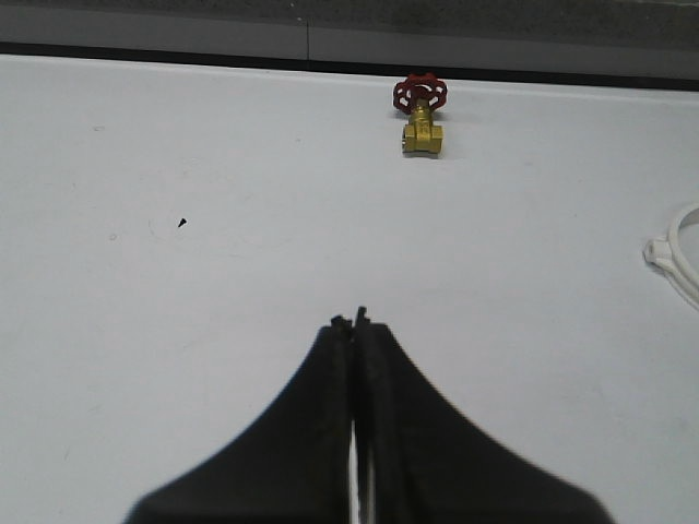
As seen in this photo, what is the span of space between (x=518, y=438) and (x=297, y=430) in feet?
0.924

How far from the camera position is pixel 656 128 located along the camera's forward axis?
0.539 m

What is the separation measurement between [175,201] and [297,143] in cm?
12.5

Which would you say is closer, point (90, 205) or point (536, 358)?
point (536, 358)

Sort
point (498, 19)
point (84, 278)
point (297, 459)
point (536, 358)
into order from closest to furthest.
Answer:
point (297, 459) < point (536, 358) < point (84, 278) < point (498, 19)

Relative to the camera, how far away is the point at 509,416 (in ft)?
1.082

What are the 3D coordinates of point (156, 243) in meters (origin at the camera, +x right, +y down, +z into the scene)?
(-0.147, 0.005, 0.407)

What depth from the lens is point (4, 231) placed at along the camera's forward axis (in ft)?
1.334

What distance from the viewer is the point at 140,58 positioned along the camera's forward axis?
0.576 metres

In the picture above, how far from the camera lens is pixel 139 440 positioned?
0.309 meters

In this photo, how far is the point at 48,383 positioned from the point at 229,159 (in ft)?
0.751

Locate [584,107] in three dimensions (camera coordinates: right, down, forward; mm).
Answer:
(242, -135, 557)

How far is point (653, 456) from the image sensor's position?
1.042 ft

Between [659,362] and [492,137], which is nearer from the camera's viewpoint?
[659,362]

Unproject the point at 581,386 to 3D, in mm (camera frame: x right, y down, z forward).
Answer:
(148, 96, 346)

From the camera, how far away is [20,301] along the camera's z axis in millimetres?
366

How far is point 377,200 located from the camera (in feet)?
1.485

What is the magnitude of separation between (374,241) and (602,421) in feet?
0.644

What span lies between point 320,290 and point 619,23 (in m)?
0.402

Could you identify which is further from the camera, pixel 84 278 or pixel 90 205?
pixel 90 205

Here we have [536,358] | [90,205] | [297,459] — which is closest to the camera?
[297,459]

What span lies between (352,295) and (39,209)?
25.6 centimetres

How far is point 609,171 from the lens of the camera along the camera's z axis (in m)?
0.491
